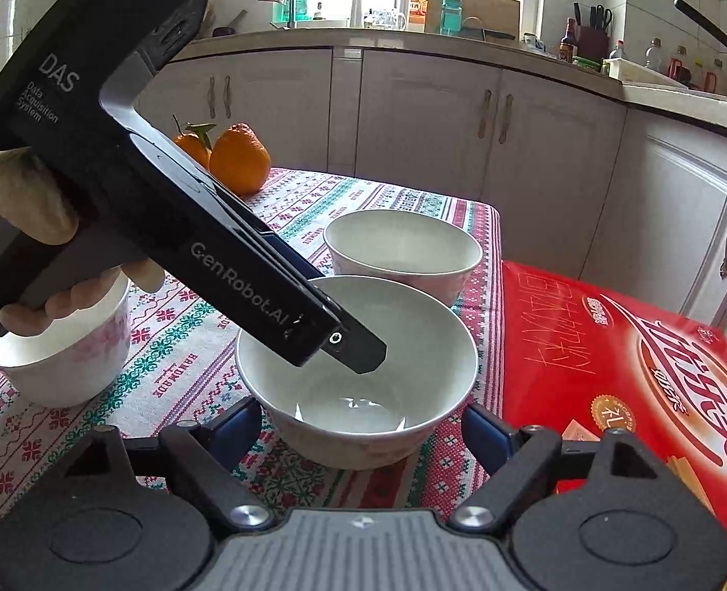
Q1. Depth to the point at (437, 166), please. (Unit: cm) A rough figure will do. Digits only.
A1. 103

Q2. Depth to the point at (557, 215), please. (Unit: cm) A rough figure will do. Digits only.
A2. 101

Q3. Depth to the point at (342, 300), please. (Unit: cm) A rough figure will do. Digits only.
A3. 21

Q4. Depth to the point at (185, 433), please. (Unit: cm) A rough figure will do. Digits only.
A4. 9

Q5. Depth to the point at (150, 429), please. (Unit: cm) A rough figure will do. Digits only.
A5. 17

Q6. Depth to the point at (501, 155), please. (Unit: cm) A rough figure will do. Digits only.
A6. 97

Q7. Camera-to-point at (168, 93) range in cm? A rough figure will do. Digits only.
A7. 106

